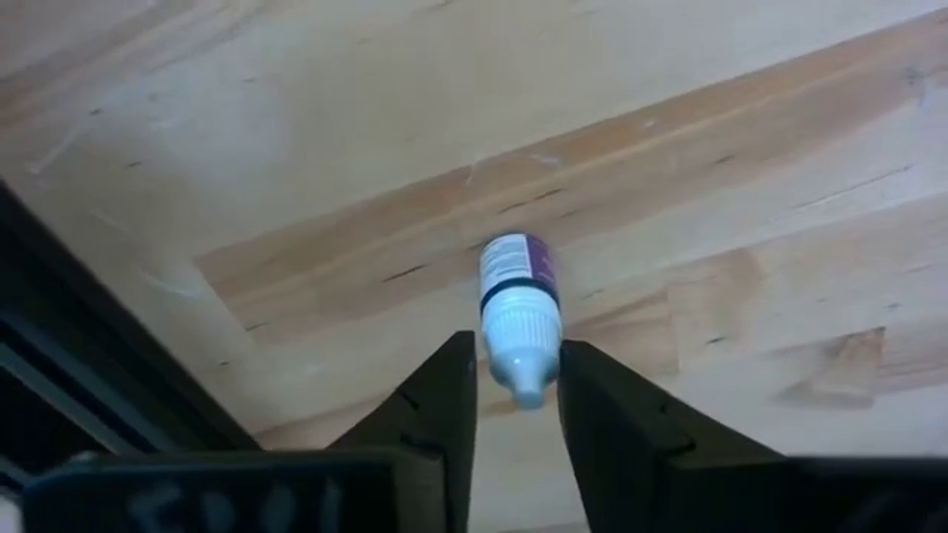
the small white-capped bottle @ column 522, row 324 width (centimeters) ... 1.7
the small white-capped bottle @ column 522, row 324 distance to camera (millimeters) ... 101
